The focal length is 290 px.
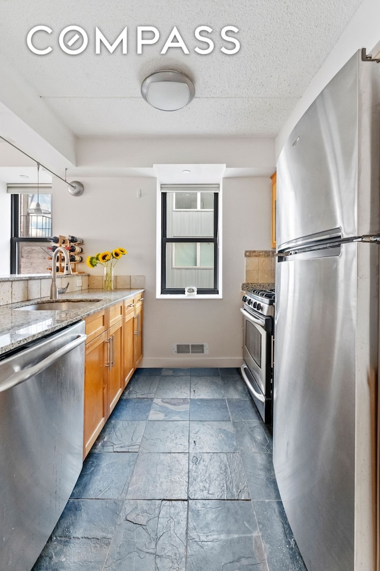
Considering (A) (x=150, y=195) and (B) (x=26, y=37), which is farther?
(A) (x=150, y=195)

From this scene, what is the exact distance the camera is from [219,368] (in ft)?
11.0

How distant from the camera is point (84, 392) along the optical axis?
1.54 meters

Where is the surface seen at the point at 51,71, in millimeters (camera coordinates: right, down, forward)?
(-938, -1454, 1972)

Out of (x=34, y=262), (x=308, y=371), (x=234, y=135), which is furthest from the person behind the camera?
(x=34, y=262)

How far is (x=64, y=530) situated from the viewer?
1229mm

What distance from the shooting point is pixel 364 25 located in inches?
56.4

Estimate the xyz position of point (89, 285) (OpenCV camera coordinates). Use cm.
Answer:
(-117, 0, 337)

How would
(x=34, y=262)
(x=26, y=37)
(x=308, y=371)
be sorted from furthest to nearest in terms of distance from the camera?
(x=34, y=262)
(x=26, y=37)
(x=308, y=371)

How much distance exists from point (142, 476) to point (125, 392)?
112cm

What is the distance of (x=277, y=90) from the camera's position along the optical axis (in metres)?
2.18

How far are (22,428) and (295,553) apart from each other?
1146 mm

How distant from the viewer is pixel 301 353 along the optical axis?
1072mm

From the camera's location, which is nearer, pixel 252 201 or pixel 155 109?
pixel 155 109

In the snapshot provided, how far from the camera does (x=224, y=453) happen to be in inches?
69.6

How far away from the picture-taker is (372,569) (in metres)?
0.73

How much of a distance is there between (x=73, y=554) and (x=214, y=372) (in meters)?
2.23

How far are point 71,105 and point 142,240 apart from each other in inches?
56.6

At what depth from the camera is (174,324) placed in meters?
3.40

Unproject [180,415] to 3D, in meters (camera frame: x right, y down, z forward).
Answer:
(-0.08, 1.00, 2.23)

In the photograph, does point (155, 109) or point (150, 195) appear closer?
point (155, 109)

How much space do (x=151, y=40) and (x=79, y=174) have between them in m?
1.84

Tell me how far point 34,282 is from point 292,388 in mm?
1964
